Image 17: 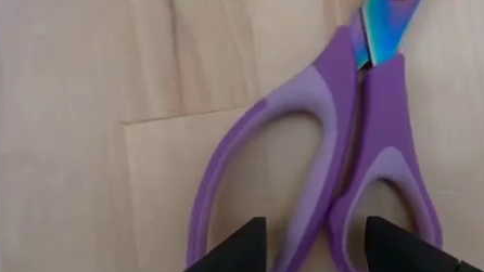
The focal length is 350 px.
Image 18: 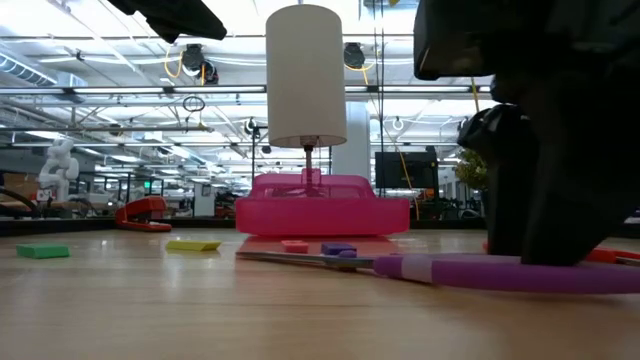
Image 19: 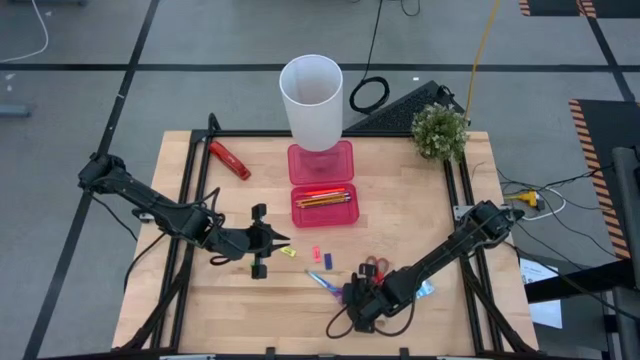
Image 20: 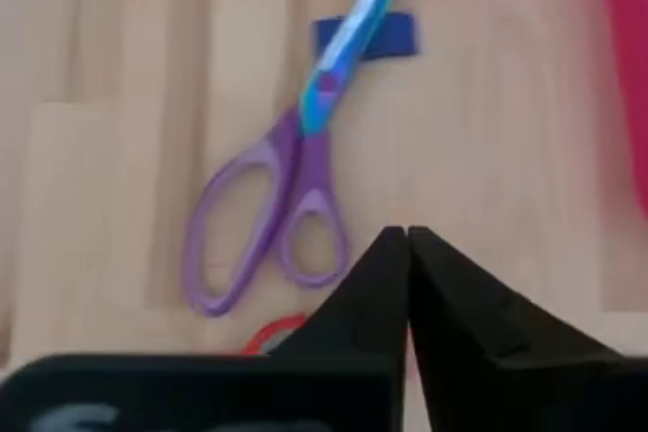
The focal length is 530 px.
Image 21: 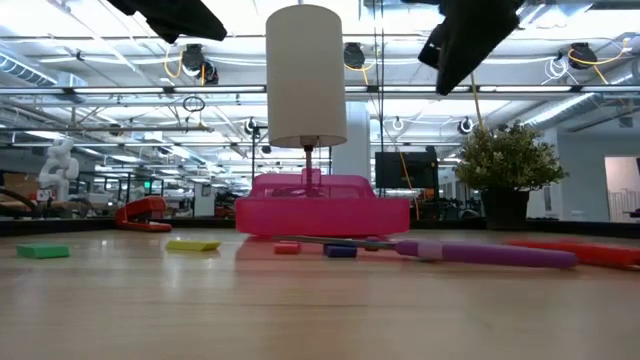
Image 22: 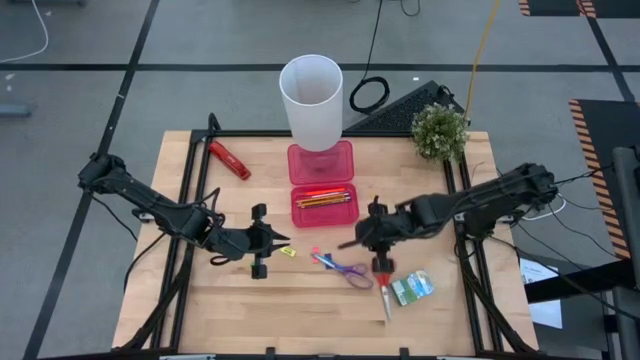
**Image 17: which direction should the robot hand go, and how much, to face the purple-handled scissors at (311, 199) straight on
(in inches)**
left 0.1 inches, then up 0.3 inches

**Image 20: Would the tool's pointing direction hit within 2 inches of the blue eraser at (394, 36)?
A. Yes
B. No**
A. Yes

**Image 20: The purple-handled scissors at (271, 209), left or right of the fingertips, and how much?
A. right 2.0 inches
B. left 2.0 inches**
B. left 2.0 inches

